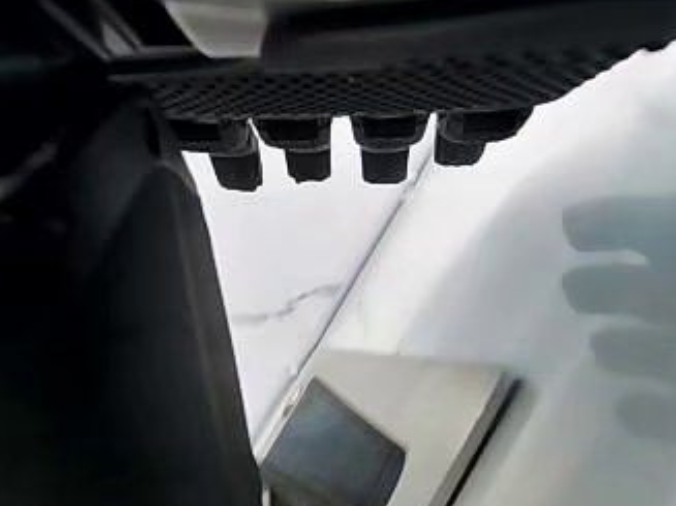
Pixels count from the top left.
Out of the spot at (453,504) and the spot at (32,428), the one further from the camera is the spot at (453,504).
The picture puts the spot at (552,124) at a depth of 22.4 cm.
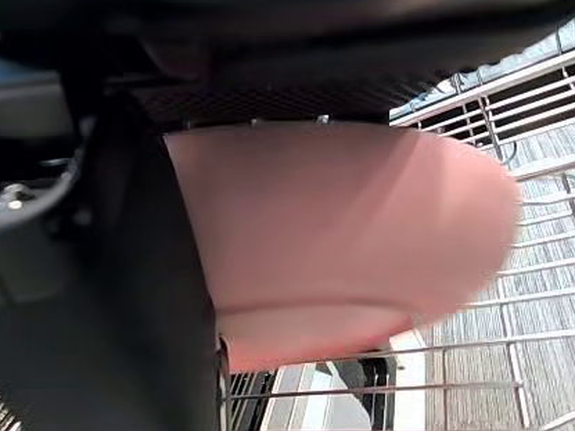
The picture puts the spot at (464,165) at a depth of 9.0 cm.
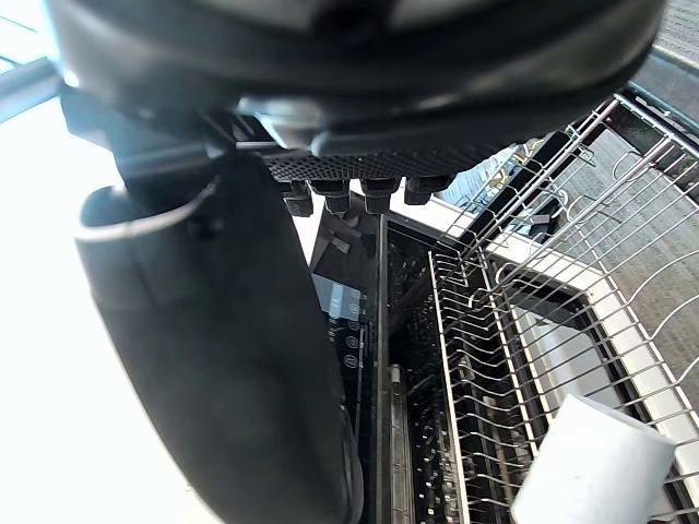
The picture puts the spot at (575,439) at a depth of 25.4 cm.
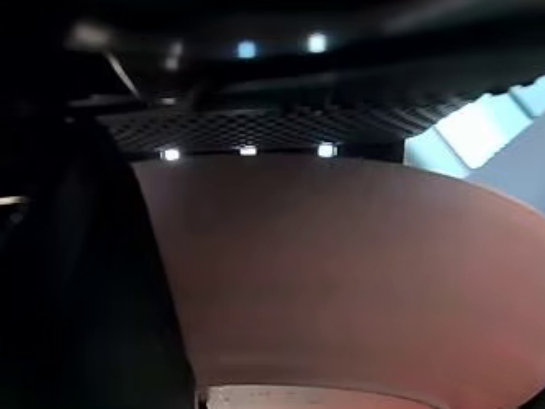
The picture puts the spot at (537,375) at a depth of 9.1 cm.
